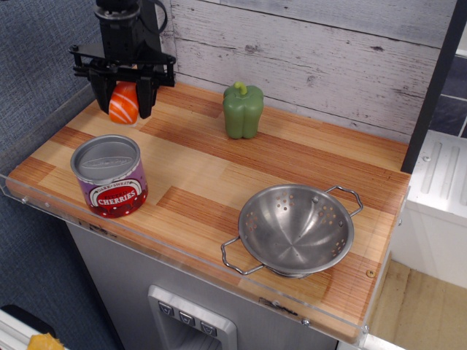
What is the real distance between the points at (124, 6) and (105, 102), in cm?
10.7
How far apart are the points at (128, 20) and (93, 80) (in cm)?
7.8
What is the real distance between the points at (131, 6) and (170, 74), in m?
0.071
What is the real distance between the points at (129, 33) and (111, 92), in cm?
8.3
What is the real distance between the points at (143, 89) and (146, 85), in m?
0.006
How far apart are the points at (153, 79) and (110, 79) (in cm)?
4.6
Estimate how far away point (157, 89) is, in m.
0.461
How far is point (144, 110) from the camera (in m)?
0.453
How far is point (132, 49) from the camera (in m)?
0.409
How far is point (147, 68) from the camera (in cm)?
43.0
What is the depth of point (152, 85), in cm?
43.1
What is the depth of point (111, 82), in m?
0.456
